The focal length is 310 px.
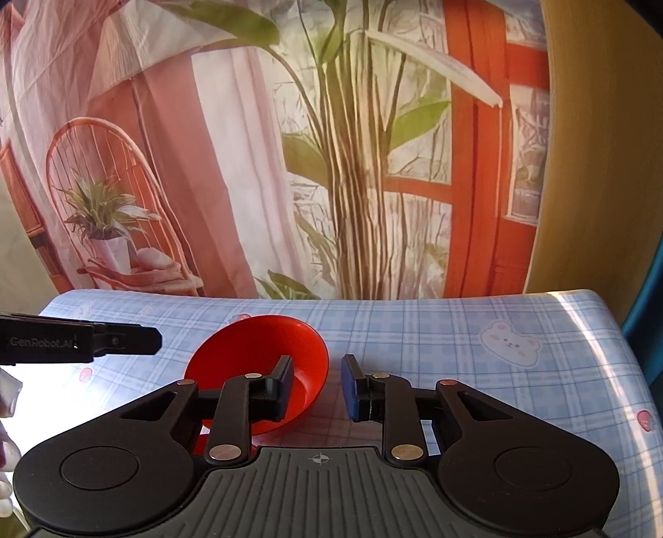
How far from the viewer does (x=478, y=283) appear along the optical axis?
0.351m

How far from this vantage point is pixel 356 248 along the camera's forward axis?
1.314ft

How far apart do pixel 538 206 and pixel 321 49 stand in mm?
288

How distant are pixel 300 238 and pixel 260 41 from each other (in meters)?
0.262

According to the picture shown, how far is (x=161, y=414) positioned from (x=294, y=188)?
339 millimetres

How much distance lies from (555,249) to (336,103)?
309 millimetres

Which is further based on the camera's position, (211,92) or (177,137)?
(177,137)

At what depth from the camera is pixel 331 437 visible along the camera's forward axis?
227mm

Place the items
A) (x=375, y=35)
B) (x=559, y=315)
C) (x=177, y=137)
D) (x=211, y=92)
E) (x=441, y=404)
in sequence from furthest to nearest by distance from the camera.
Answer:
1. (x=177, y=137)
2. (x=211, y=92)
3. (x=559, y=315)
4. (x=375, y=35)
5. (x=441, y=404)

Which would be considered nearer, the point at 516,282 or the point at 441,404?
the point at 441,404

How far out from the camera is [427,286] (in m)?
0.387

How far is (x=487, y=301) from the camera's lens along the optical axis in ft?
1.061

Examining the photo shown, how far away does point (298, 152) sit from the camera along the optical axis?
13.34 inches

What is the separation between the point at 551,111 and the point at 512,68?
58 millimetres

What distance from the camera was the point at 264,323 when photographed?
276 millimetres

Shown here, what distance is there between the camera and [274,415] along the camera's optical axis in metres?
0.097

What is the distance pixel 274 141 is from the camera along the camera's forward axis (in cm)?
33.6

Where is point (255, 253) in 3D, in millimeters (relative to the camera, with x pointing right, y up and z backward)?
(-95, 53, -457)

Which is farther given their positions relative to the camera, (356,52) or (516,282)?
(516,282)

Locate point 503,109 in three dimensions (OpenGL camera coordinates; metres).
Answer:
(0.185, 0.180, -0.231)

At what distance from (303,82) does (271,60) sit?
0.155ft

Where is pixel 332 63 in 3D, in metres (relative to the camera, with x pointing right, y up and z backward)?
(0.014, 0.231, -0.256)

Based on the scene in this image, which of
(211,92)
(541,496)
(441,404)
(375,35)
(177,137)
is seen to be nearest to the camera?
(541,496)
